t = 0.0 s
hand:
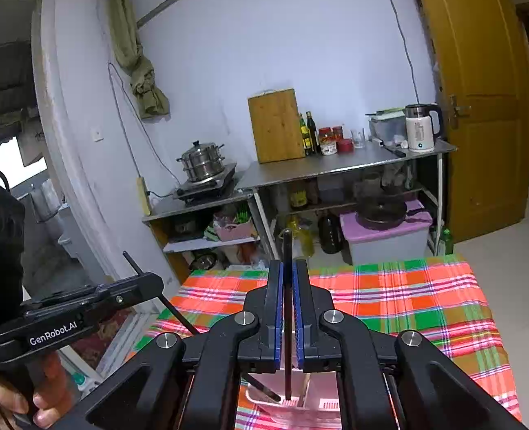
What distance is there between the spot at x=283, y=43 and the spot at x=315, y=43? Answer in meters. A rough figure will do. 0.2 m
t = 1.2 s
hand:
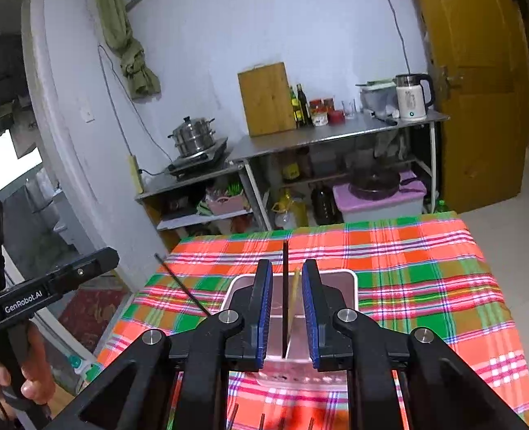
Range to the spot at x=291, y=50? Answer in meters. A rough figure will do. 1.3 m
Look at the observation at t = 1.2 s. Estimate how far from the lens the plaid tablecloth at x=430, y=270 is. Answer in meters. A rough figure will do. 0.4 m
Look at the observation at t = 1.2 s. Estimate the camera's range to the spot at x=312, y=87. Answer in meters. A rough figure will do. 1.4 m
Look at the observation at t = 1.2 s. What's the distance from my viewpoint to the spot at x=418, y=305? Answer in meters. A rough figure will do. 0.3 m
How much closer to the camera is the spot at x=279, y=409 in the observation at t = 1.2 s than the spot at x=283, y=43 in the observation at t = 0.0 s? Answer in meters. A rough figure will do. 1.1 m
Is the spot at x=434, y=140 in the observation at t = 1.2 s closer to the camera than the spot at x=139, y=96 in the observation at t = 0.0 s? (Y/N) Y
